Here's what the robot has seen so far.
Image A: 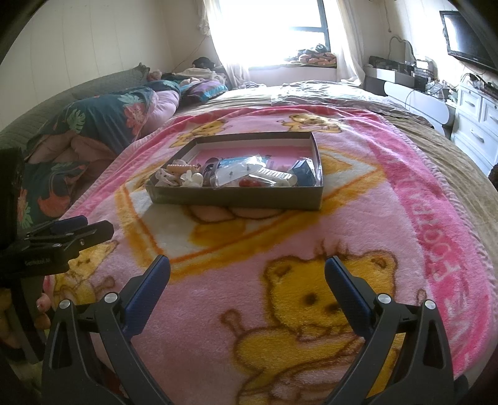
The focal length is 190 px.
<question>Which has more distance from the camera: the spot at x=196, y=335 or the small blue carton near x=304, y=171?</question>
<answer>the small blue carton near x=304, y=171</answer>
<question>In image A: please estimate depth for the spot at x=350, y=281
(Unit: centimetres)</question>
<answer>8cm</answer>
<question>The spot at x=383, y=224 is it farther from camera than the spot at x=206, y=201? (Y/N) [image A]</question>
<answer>N</answer>
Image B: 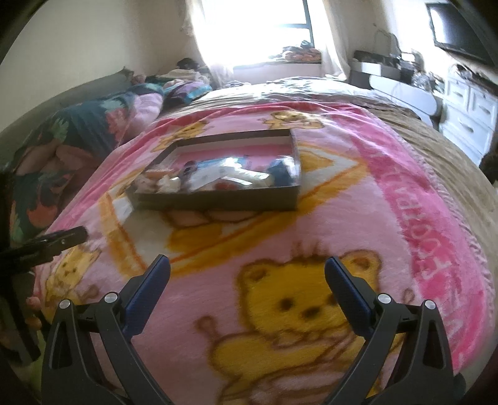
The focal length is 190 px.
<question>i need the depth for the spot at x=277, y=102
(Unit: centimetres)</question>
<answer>74cm</answer>
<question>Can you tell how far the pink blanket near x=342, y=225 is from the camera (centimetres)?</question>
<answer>22cm</answer>
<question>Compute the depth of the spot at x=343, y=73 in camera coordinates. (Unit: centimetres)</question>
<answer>189cm</answer>
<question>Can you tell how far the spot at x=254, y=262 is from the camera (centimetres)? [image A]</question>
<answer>21cm</answer>
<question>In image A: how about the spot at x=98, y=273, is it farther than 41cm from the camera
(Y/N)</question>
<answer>N</answer>
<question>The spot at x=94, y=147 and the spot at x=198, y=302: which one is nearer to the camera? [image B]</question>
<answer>the spot at x=198, y=302</answer>
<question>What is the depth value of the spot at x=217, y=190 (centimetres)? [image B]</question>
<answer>26cm</answer>
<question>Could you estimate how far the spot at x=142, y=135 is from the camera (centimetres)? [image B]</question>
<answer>69cm</answer>
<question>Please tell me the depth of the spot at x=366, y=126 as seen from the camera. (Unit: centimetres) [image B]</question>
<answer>45cm</answer>
